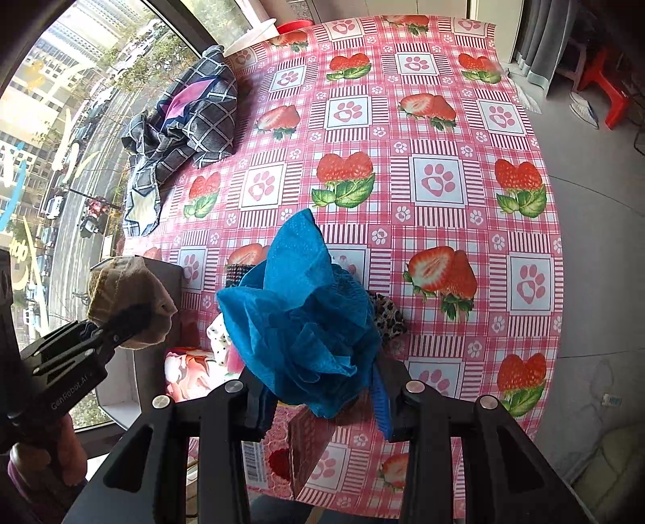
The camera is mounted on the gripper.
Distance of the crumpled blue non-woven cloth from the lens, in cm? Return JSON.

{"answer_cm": 8.0}

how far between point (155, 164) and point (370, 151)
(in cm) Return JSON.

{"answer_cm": 40.1}

